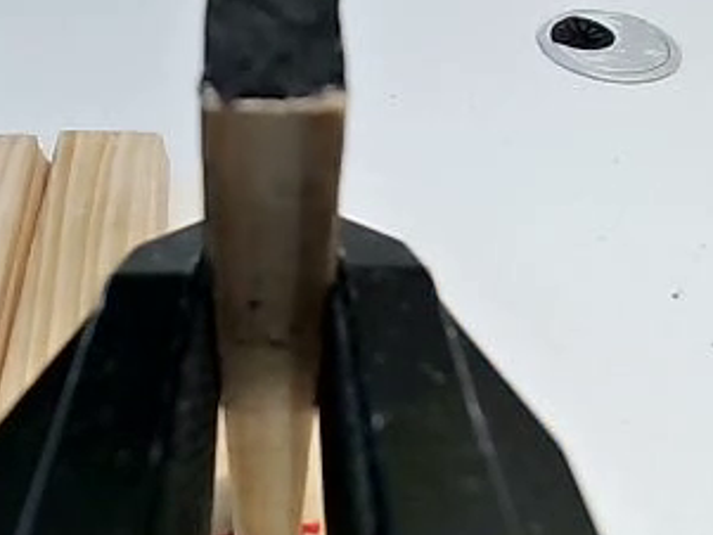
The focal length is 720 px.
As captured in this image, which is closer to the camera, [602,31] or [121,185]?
[121,185]

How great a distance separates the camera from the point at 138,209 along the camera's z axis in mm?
198

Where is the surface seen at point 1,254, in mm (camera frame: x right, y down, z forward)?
(-94, -3, 182)

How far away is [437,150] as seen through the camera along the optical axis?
26.5 centimetres

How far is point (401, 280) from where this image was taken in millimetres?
81

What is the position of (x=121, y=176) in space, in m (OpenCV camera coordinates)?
(-0.070, -0.027, 0.206)

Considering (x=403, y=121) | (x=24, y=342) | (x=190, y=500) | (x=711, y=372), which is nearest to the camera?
(x=190, y=500)

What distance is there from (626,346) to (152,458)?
0.178 m

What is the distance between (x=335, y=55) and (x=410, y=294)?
28mm

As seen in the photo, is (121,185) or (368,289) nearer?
(368,289)

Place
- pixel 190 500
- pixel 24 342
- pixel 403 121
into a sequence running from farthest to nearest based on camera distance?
pixel 403 121
pixel 24 342
pixel 190 500

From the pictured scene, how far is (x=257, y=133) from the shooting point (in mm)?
64

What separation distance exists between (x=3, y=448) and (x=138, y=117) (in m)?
0.220

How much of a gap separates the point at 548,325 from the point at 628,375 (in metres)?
0.023

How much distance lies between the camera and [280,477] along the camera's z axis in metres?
0.106

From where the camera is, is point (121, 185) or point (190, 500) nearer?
point (190, 500)

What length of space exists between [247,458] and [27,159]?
0.481ft

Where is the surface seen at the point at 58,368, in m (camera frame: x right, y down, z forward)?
(-0.029, 0.010, 0.068)

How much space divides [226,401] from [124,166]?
0.453 ft

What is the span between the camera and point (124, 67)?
284 millimetres

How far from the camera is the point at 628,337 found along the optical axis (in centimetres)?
21.7

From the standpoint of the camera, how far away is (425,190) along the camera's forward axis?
250 millimetres

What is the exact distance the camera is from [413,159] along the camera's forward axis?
0.852 feet
